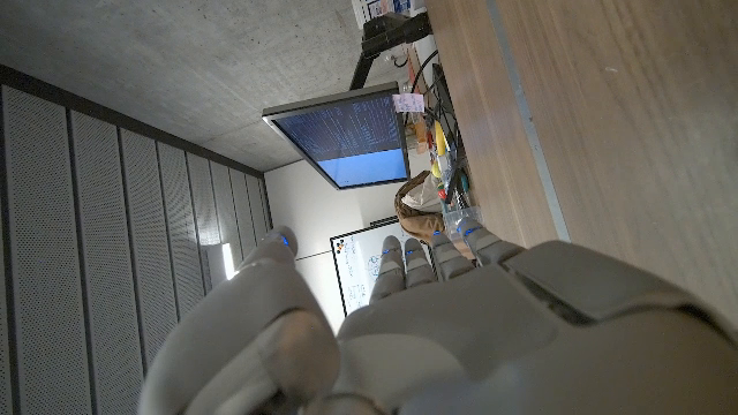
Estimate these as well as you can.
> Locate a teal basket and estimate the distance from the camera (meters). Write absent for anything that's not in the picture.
absent
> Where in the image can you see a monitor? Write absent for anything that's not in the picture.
[345, 137]
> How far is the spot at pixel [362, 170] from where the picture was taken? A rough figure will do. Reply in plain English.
In this image, the depth of the spot at pixel [362, 170] is roughly 1.1 meters.
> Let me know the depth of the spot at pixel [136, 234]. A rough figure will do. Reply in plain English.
Along the camera's viewing axis, the spot at pixel [136, 234] is 1.3 meters out.
